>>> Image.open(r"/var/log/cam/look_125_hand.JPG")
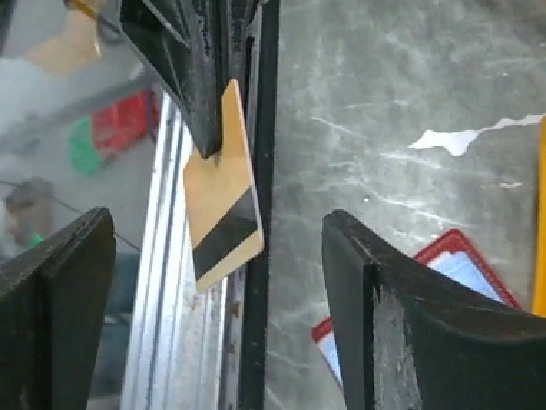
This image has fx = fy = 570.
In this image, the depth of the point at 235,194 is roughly 17.1 cm.
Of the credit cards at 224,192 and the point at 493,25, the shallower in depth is the credit cards at 224,192.
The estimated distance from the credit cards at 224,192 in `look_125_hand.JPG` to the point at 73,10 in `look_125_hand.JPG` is 60.7 cm.
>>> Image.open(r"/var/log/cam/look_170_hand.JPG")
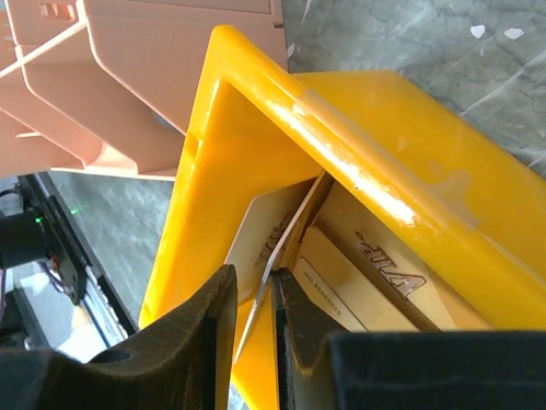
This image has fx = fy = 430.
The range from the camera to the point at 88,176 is 41.1 cm.
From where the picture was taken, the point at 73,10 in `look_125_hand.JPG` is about 68.2 cm away.
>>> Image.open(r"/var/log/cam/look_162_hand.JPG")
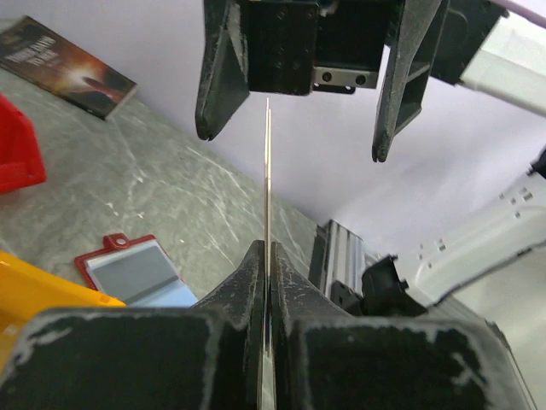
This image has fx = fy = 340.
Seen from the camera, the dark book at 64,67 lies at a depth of 57.7 cm.
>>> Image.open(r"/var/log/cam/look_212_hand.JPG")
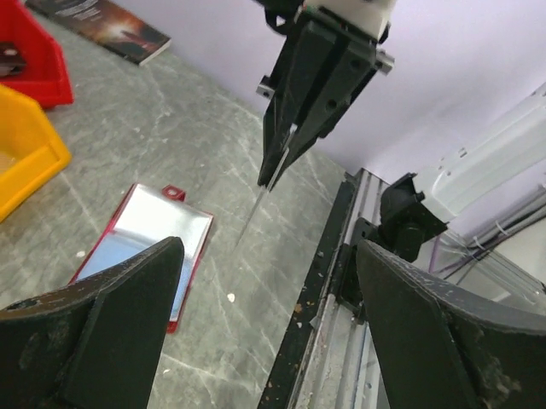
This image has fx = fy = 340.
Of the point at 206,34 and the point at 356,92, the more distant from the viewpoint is the point at 206,34.
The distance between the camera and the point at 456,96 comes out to 61.1 cm.
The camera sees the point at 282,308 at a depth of 39.4 cm.
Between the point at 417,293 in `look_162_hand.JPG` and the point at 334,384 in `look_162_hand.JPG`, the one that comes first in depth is the point at 334,384 in `look_162_hand.JPG`.
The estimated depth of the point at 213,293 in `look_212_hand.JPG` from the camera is 36.5 cm.
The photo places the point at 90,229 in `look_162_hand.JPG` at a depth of 40.7 cm.
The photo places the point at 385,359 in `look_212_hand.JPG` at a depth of 11.7 cm.
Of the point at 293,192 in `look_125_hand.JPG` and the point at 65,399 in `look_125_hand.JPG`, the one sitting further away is the point at 293,192 in `look_125_hand.JPG`.
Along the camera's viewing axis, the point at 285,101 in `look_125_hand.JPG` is 42.0 cm out.
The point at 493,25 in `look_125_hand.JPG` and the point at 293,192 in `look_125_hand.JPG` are 16.5 cm apart.
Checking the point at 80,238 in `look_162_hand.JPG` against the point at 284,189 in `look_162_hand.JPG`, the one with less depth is the point at 80,238 in `look_162_hand.JPG`.
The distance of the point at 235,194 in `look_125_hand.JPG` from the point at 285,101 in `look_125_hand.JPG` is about 26.0 cm.
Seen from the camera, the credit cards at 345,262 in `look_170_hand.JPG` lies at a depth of 17.8 cm.
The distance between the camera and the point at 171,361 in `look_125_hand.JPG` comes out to 40.3 cm.
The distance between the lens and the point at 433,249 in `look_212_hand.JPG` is 68.9 cm.
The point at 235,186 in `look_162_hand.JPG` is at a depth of 64.5 cm.
